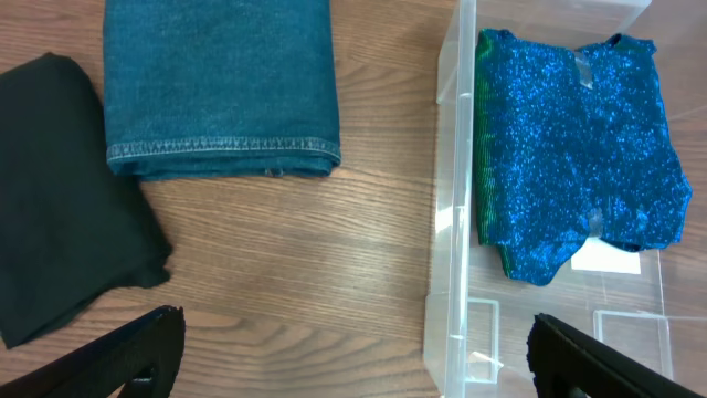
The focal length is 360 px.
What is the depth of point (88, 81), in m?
0.350
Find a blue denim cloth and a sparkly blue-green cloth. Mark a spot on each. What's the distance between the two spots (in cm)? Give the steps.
Blue denim cloth: at (222, 106), depth ≈ 31.5 cm
Sparkly blue-green cloth: at (580, 177), depth ≈ 33.6 cm
Gap across the image ≈ 33.5 cm
Depth gap = 33.6 − 31.5 = 2.1 cm
Straight-line distance = √(gap across the image² + depth gap²) = √(33.5² + 2.1²) = 33.6 cm
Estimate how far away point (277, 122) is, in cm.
31.9
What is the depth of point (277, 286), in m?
0.344
